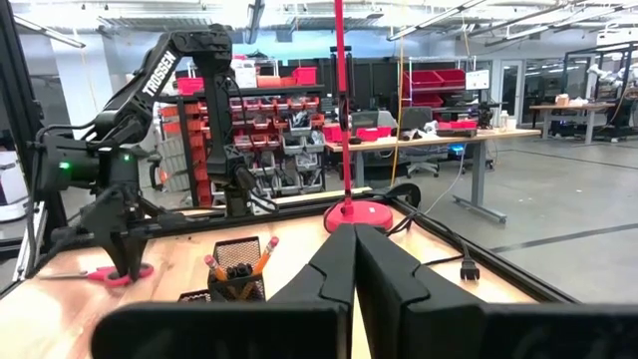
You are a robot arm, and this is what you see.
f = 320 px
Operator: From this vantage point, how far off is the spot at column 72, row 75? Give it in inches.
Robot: 180.1
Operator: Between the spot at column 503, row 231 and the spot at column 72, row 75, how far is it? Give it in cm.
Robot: 576.2
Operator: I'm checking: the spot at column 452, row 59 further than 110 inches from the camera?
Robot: yes
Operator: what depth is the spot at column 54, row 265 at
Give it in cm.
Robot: 57.4
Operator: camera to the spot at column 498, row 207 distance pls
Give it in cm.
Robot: 303.7
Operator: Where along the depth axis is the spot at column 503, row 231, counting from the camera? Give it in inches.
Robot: 98.9
